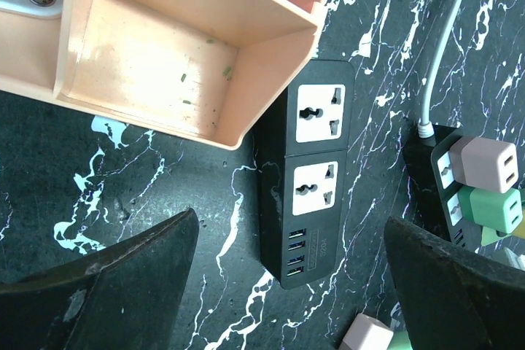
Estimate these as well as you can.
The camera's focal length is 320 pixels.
Comparing the green plug at (494, 208) with the empty black power strip at (305, 176), the object farther away from the gripper's fingertips is the green plug.
In image coordinates, the pink plug at (482, 162) lies on the following side of the gripper: right.
Horizontal side of the fingertips where the black socket strip at (435, 183) appears: right
